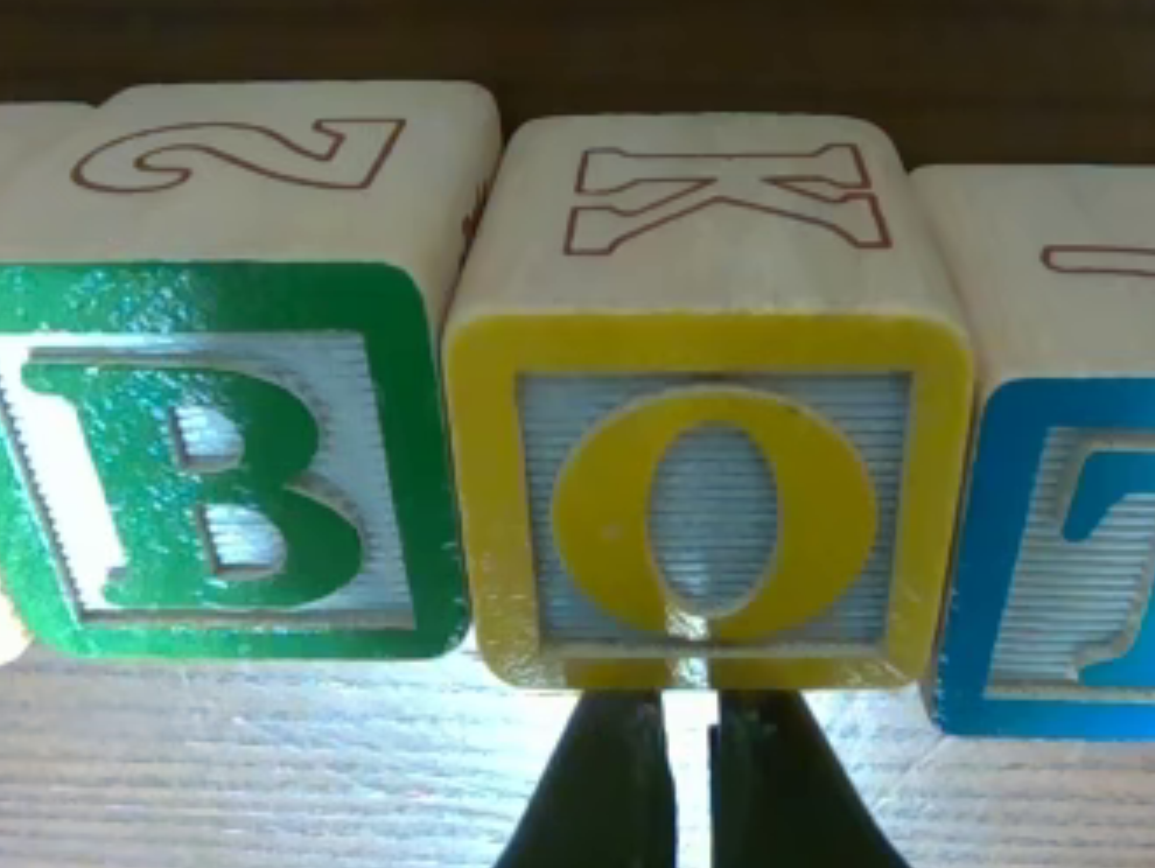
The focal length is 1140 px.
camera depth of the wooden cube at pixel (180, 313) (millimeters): 63
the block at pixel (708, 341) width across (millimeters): 29
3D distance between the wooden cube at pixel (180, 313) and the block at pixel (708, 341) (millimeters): 29
